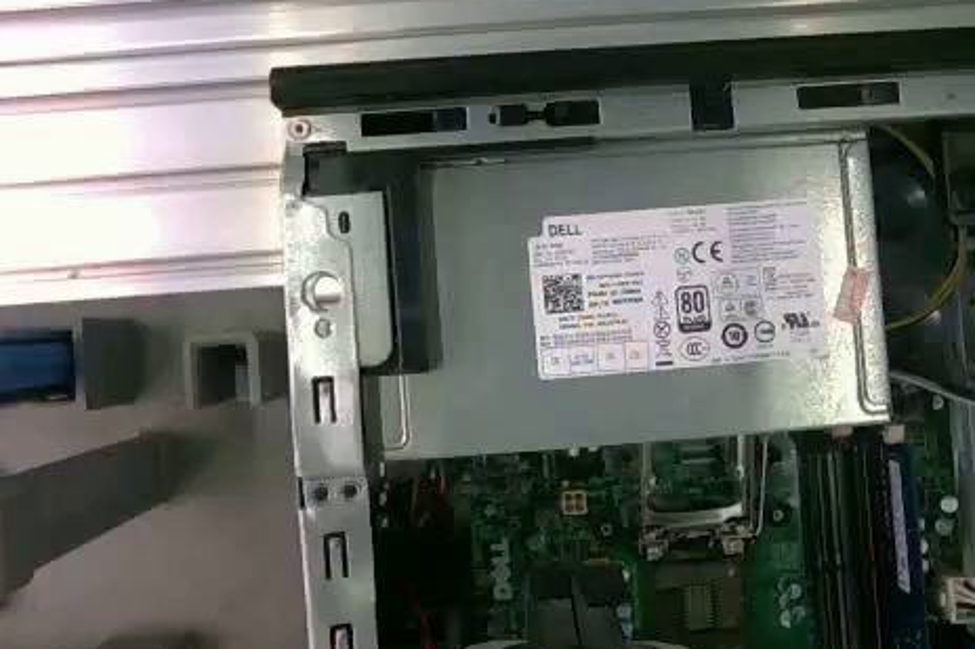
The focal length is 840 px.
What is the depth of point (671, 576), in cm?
35.5
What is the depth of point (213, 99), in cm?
38.0
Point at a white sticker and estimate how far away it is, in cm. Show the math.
Location: (686, 286)
Edges: (532, 299), (821, 277)
Span in the image = √((821 − 532)² + (299 − 277)²) = 290 px
Real span ≈ 7.7 cm
Depth = focal length × real span / span in the image = 840 × 7.7 / 290 = 22.3 cm
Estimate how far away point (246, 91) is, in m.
0.38
